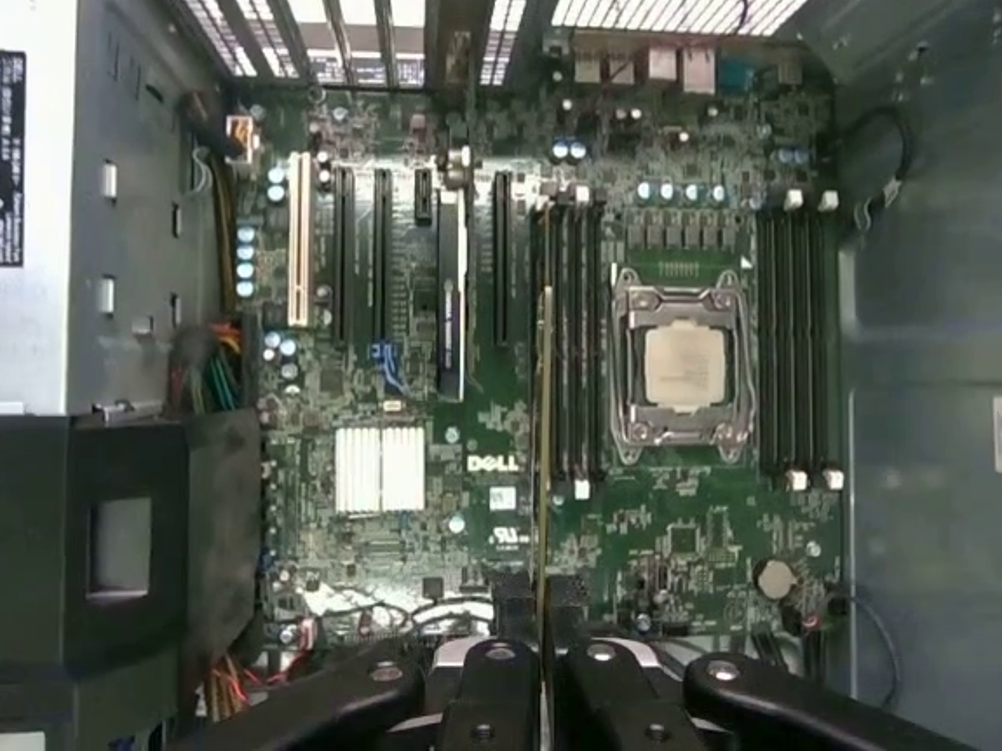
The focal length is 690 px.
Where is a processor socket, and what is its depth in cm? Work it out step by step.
Location: (687, 359)
Edges: (680, 289), (683, 445)
Apparent size = √((683 - 680)² + (445 - 289)²) = 156 px
True size ≈ 8.3 cm
Depth = focal length · true size / apparent size = 690 · 8.3 / 156 = 36.7 cm
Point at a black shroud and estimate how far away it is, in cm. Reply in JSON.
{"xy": [98, 561], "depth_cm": 21.3}
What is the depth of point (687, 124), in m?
0.38
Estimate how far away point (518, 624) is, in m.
0.14
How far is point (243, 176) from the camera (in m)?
0.35
